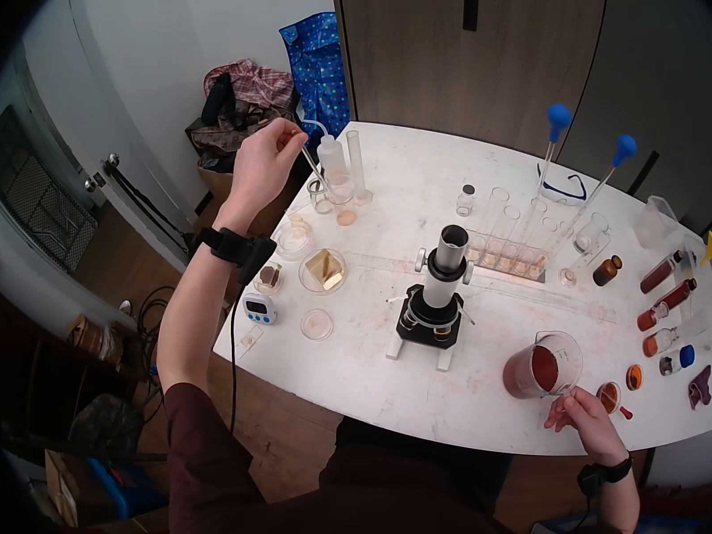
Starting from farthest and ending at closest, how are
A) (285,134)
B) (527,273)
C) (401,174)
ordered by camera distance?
(401,174) > (527,273) > (285,134)

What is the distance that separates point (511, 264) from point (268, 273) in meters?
0.496

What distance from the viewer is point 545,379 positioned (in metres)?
0.333

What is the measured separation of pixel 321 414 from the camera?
1.079 metres

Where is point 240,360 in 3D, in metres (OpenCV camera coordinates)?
(-0.227, 0.183, 0.479)

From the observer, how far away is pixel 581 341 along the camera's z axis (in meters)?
0.399

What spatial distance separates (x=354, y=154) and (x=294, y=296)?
31.5cm

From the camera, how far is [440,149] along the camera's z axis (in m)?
0.709

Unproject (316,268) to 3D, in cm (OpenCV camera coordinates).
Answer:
(-7.4, 0.2, 51.3)

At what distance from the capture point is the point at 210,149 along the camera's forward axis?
1189mm

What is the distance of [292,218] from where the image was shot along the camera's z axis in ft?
2.094

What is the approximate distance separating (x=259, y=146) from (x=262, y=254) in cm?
14.3

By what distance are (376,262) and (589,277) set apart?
500 millimetres

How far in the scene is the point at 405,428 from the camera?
385mm

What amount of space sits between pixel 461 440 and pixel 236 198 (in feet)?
1.610

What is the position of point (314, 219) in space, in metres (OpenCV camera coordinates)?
(-0.098, -0.110, 0.628)

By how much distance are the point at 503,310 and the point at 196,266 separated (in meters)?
0.509

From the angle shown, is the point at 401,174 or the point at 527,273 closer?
the point at 527,273

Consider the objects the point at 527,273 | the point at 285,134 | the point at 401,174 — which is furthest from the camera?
the point at 401,174

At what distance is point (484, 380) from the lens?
0.405m

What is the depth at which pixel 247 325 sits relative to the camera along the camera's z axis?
0.506 m
